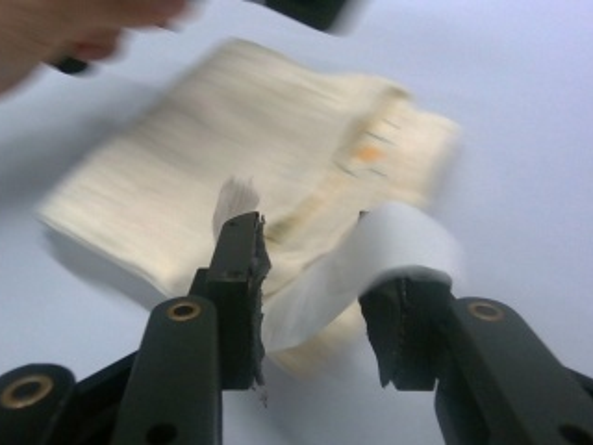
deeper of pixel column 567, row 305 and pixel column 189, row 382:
Pixel column 567, row 305
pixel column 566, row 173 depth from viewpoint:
19.1 cm
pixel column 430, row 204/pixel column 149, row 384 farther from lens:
Pixel column 430, row 204
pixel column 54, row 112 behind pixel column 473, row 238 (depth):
9.0 cm
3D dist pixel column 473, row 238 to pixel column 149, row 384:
15.8 cm
